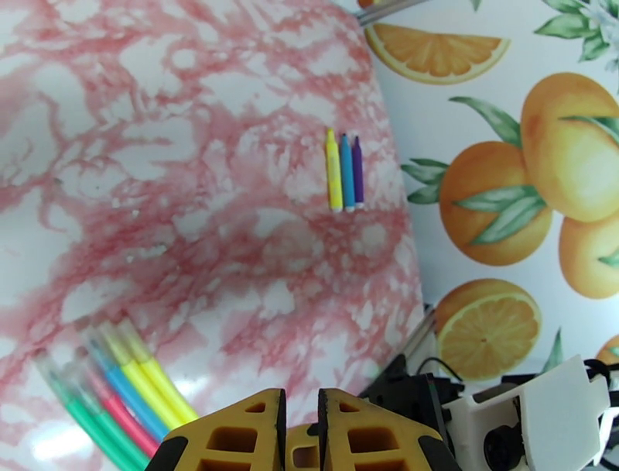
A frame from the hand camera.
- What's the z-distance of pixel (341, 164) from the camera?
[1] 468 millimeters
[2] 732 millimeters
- [1] 468 millimeters
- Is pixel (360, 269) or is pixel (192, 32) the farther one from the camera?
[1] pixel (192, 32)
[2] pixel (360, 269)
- [2] pixel (360, 269)
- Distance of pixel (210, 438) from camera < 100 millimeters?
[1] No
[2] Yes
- [2] Yes
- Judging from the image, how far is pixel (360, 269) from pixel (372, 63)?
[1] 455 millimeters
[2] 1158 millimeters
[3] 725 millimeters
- [1] 455 millimeters
